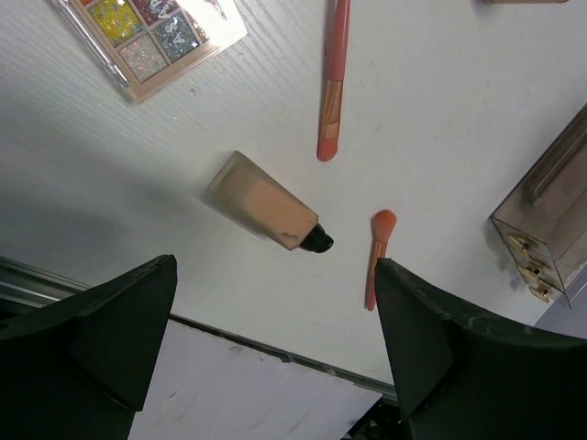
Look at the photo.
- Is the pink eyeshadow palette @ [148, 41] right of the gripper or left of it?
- Left, I think.
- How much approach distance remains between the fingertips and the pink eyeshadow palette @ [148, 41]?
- About 0.101m.
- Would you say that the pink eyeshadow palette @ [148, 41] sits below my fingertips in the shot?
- No.
